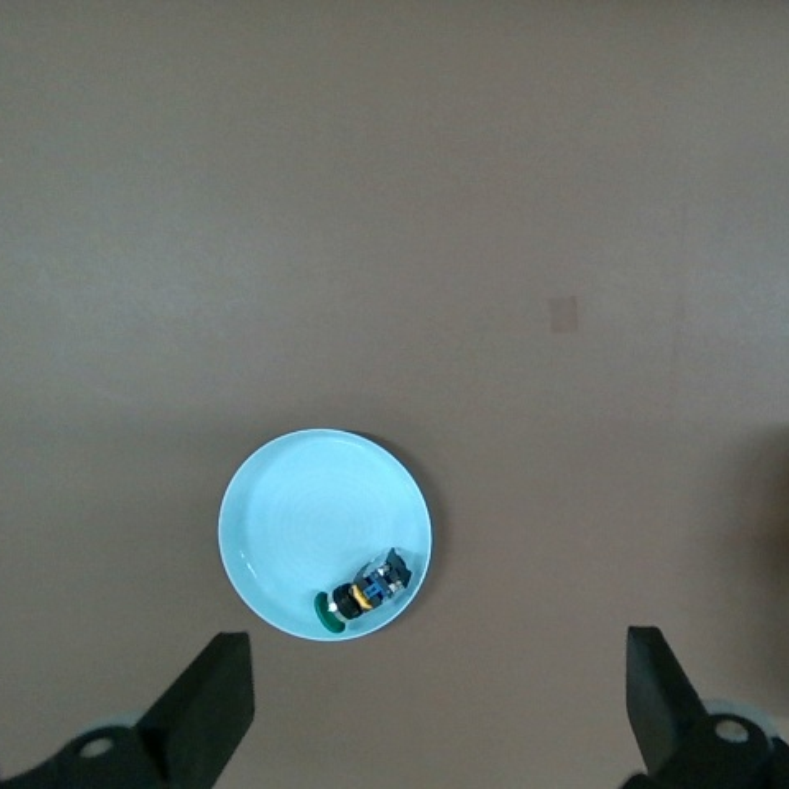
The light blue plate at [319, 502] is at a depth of 55.5cm.
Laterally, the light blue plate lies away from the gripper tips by 13.3cm to the left.
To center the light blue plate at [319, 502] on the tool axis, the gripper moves 13.3cm to the left and 6.0cm down.
